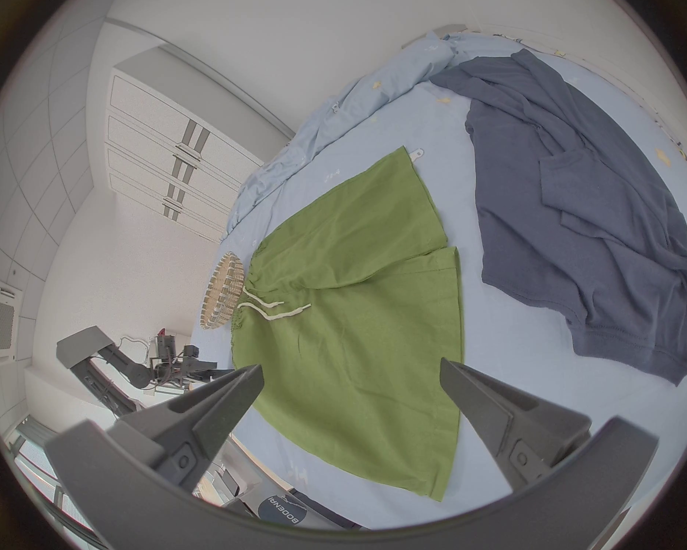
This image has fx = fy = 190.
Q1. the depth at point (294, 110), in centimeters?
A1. Approximately 126.7 centimeters.

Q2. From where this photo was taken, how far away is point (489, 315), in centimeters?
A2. About 15.5 centimeters from the camera.

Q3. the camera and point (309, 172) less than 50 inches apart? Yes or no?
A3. yes

